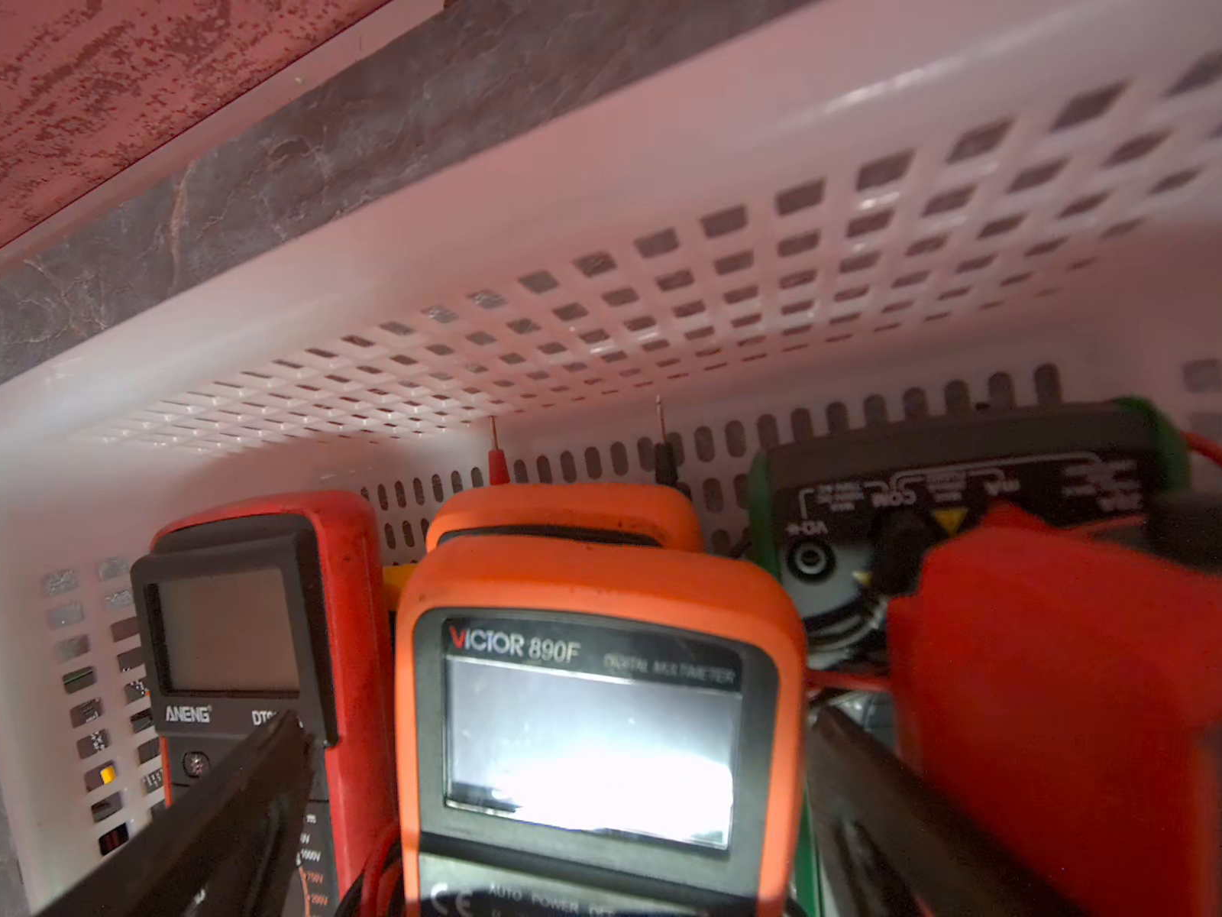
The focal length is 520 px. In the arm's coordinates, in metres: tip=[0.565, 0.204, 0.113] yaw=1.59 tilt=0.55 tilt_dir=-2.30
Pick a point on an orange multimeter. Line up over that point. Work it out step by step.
Orange multimeter: at (599, 714)
Spot straight below the gripper: (550, 743)
Gap right in the picture: about 0.009 m
Gap up in the picture: about 0.008 m
Picture right, in the arm's axes = (cos(yaw), sin(yaw)) = (cos(1.59), sin(1.59)) = (-0.019, 1.000)
Picture up, in the arm's axes = (-sin(yaw), cos(yaw)) = (-1.000, -0.019)
Move = gap right * picture right + gap up * picture up = 0.009 * (-0.019, 1.000) + 0.008 * (-1.000, -0.019) = (-0.008, 0.009) m
Goal = tip + move = (0.565, 0.204) + (-0.008, 0.009) = (0.557, 0.213) m
Distance to move = sqrt((-0.008)^2 + 0.009^2) = 0.012 m
Already lined up (within 0.02 m)? 0.012 < 0.02, so yes
